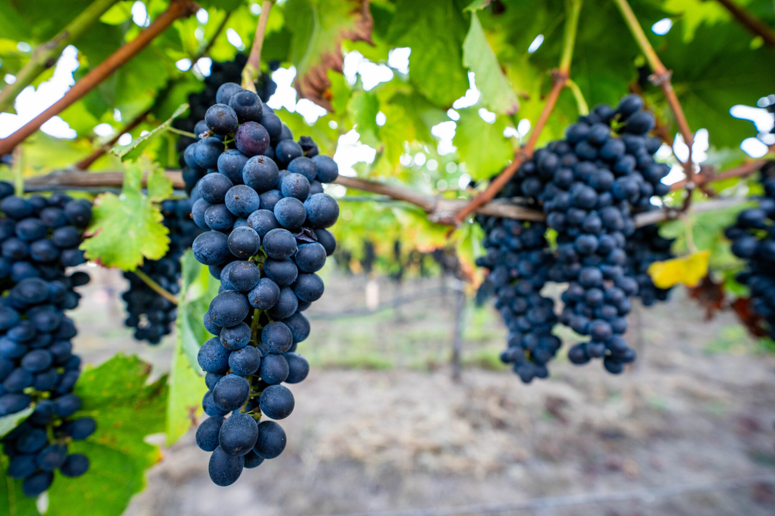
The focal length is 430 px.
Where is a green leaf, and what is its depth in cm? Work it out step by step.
Pixel: (188, 347)
Opposite edges: (174, 441), (190, 249)
Size in the image = √((190 − 174)² + (441 − 249)²) = 193 px
Physical size ≈ 11.9 cm
Depth = focal length × physical size ÷ size in the image = 430 × 11.9 ÷ 193 = 26.5 cm
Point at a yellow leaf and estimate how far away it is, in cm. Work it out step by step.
Pixel: (679, 270)
Opposite edges: (651, 277), (706, 263)
Size in the image = √((706 − 651)² + (277 − 263)²) = 57 px
Physical size ≈ 4.5 cm
Depth = focal length × physical size ÷ size in the image = 430 × 4.5 ÷ 57 = 33.9 cm
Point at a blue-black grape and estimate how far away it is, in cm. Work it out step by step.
Pixel: (248, 296)
Opposite edges: (235, 479), (269, 110)
Size in the image = √((269 − 235)² + (479 − 110)²) = 371 px
Physical size ≈ 16.1 cm
Depth = focal length × physical size ÷ size in the image = 430 × 16.1 ÷ 371 = 18.7 cm
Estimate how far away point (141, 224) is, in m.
0.272
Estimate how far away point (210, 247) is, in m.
0.182
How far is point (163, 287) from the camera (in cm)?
35.4
